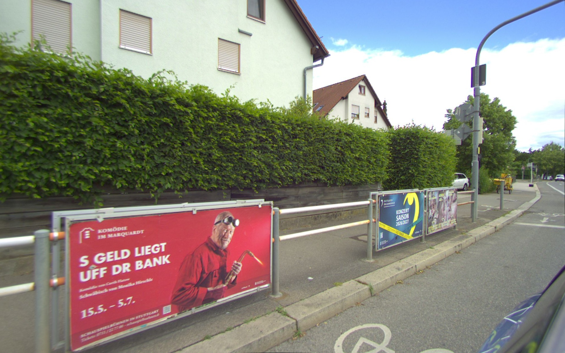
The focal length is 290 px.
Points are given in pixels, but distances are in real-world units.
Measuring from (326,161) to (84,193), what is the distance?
5.21m

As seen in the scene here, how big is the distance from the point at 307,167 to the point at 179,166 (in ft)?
10.3

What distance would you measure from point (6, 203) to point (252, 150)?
391 centimetres

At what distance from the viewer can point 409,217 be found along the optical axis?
5539mm

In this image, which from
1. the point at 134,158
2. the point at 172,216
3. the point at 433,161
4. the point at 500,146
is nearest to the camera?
the point at 134,158

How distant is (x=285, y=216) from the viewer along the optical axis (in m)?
7.00

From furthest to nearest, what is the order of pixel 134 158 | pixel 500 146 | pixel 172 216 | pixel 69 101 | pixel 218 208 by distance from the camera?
pixel 500 146 > pixel 218 208 > pixel 172 216 > pixel 134 158 > pixel 69 101

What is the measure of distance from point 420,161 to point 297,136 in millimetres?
6537

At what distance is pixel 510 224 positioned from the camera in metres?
9.09

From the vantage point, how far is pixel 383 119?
115 feet

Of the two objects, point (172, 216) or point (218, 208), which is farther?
point (218, 208)

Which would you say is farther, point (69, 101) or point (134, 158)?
point (134, 158)

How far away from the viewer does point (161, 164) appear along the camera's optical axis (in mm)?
4722

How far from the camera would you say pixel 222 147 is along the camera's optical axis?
5.41 metres

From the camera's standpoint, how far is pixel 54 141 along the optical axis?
3725 mm

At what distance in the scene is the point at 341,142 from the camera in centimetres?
780

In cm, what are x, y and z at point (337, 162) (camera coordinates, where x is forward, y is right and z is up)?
(757, 152, 26)

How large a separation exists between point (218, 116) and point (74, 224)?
274 centimetres

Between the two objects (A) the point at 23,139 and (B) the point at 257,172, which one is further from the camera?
(B) the point at 257,172

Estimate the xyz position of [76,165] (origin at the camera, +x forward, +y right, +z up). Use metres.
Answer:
(3.86, -2.67, 0.10)

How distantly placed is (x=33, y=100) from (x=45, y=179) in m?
0.94

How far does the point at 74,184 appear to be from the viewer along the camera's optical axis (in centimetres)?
392

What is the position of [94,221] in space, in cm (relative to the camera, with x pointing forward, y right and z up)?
(434, -273, -70)
